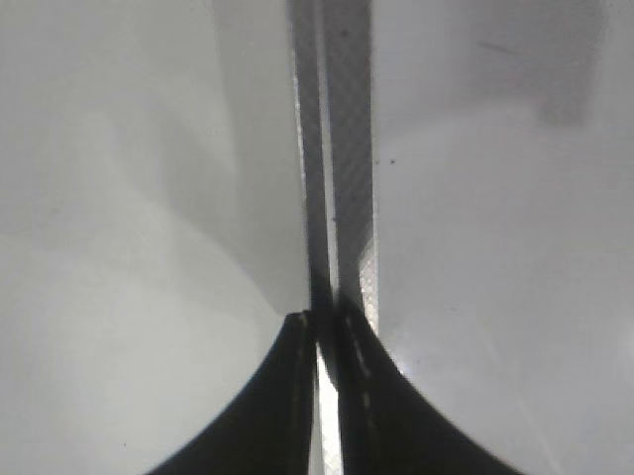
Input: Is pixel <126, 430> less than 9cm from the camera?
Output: no
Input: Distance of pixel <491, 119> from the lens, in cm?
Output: 10.8cm
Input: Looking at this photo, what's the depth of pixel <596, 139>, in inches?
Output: 4.3in
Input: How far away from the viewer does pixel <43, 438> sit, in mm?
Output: 140mm
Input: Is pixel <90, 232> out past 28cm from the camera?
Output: no
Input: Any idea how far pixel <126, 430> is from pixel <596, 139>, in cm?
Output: 14.3cm
